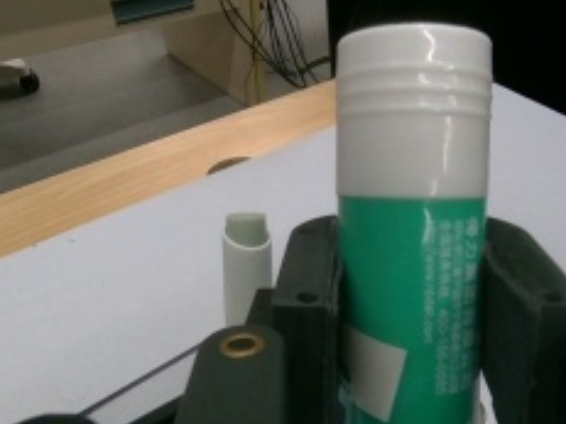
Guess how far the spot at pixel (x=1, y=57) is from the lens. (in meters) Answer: 1.320 meters
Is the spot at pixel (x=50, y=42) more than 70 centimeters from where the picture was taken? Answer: Yes
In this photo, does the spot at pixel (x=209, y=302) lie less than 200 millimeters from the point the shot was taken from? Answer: No
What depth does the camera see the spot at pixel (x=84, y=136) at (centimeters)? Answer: 166.5 centimeters
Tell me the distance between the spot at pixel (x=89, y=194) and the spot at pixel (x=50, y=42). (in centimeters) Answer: 111.8 centimeters
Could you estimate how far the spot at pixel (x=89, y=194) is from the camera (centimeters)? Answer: 40.7 centimeters
